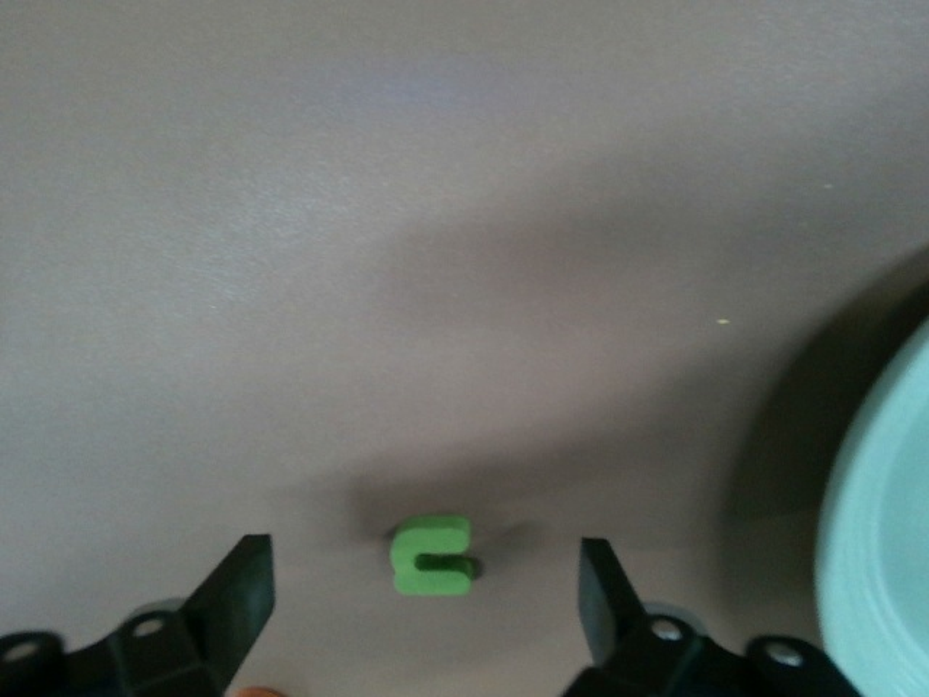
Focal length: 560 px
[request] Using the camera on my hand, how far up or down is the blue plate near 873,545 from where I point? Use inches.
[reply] 0.2 in up
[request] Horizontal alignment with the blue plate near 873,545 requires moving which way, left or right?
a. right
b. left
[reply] a. right
